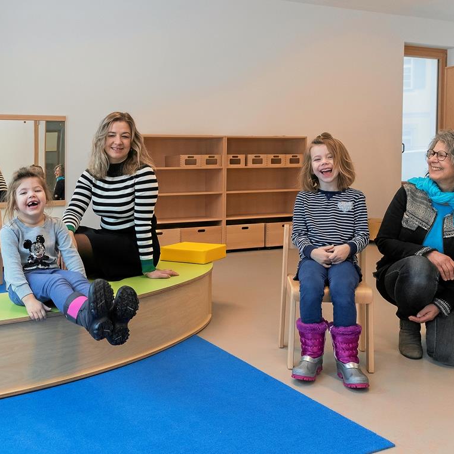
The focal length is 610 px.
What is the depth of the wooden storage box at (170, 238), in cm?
610.2
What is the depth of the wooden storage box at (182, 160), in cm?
625.4
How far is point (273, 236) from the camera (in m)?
6.707
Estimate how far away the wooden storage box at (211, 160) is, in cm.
634.0
